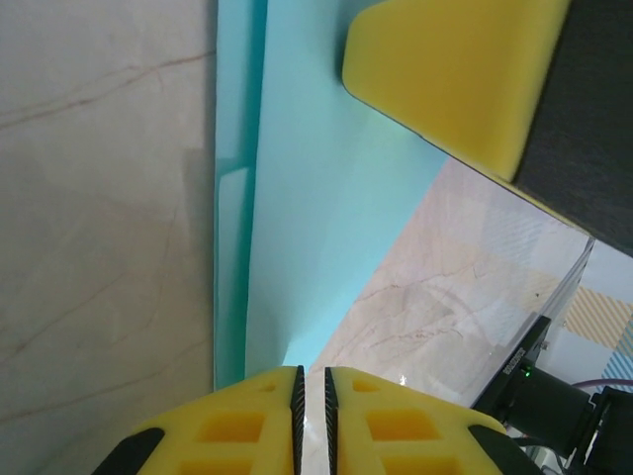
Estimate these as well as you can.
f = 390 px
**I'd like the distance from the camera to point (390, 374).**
The depth is 16.5 centimeters.

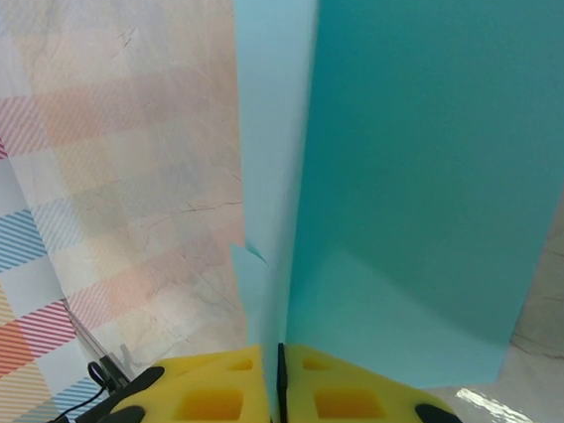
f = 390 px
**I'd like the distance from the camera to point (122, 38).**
The depth is 17.5 centimeters.

